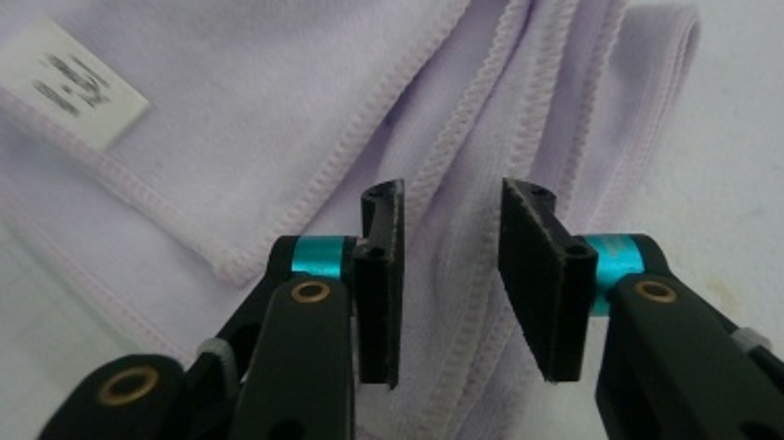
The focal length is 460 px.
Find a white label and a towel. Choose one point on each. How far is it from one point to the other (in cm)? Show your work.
White label: pixel (109, 105), depth ≈ 16.7 cm
Towel: pixel (347, 71), depth ≈ 17.2 cm
Gap in the image plane ≈ 8.9 cm
Depth gap = 17.2 - 16.7 = 0.5 cm
Distance = sqrt(gap in the image plane^2 + depth gap^2) = sqrt(8.9^2 + 0.5^2) = 8.9 cm
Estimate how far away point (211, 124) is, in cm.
16.9
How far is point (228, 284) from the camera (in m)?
0.138
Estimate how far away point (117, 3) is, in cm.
17.8
